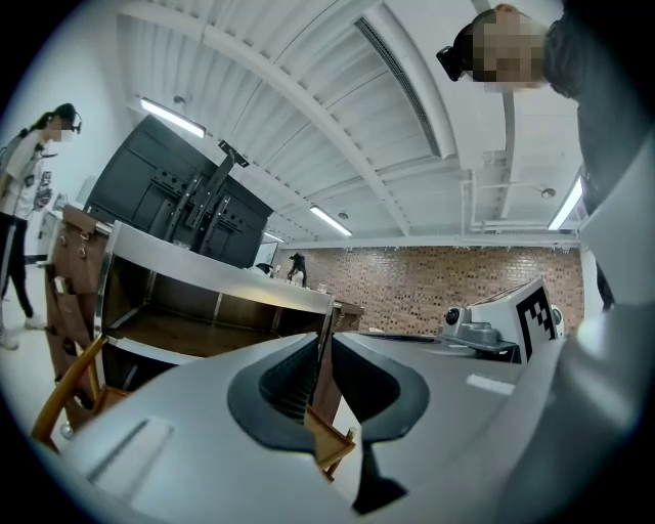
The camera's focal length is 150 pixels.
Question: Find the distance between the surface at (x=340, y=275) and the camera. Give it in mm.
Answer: about 4219 mm

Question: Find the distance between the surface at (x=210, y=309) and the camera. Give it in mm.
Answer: about 664 mm

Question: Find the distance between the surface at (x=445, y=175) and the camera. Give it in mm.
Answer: about 1664 mm

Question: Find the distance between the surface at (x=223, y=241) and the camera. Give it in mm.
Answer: about 964 mm

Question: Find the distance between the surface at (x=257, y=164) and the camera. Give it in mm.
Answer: about 2594 mm

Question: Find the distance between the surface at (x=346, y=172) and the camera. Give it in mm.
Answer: about 2372 mm

